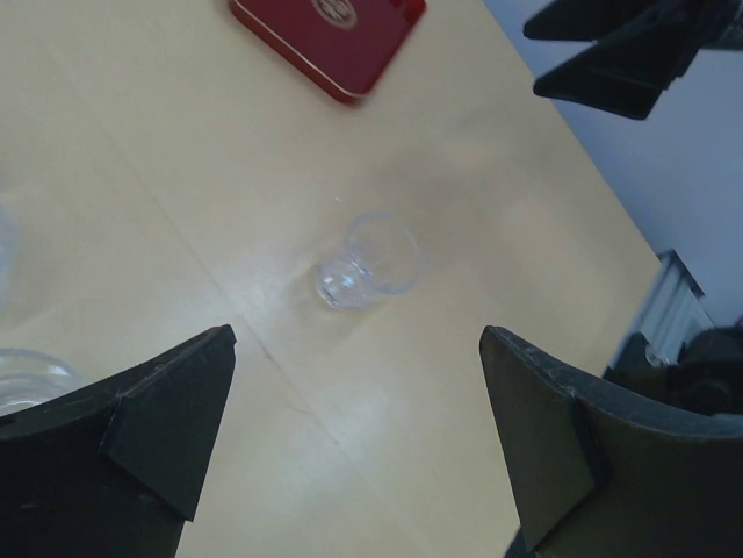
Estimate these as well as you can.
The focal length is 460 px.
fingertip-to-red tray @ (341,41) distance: 0.430 metres
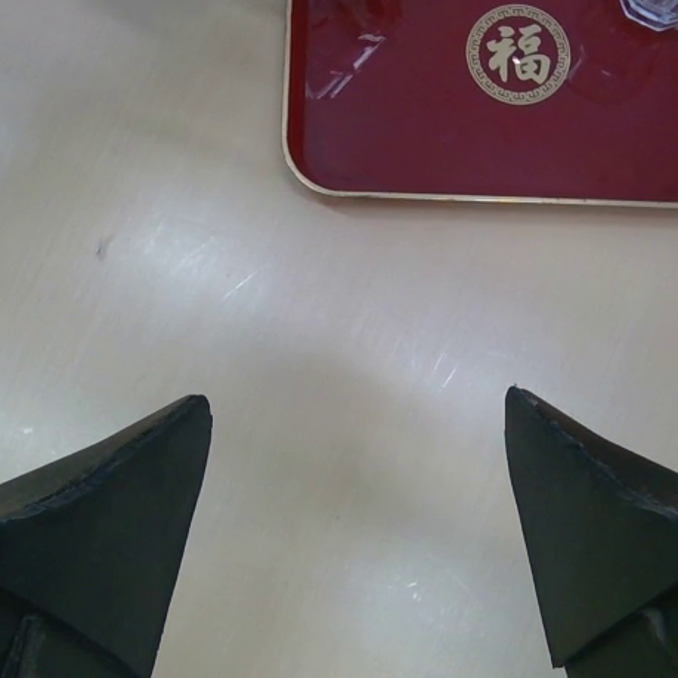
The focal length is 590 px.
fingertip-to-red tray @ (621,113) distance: 0.242 metres
